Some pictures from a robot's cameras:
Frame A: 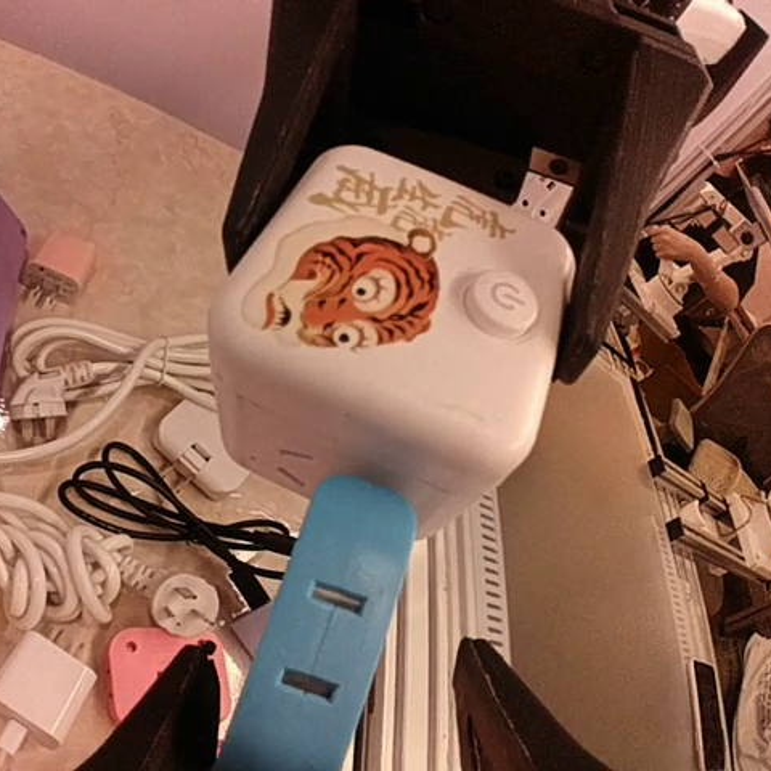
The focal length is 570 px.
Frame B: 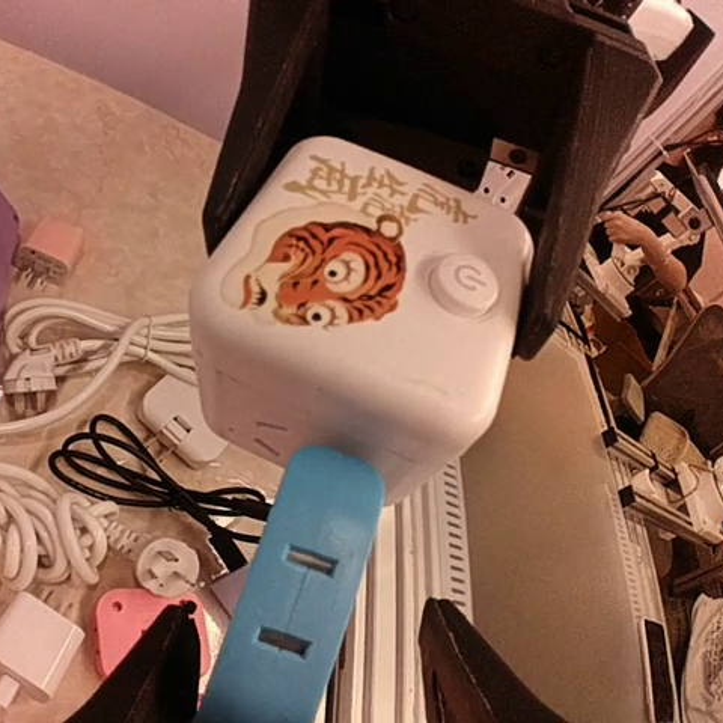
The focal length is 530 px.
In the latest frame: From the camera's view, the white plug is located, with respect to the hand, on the left.
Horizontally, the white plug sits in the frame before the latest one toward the left.
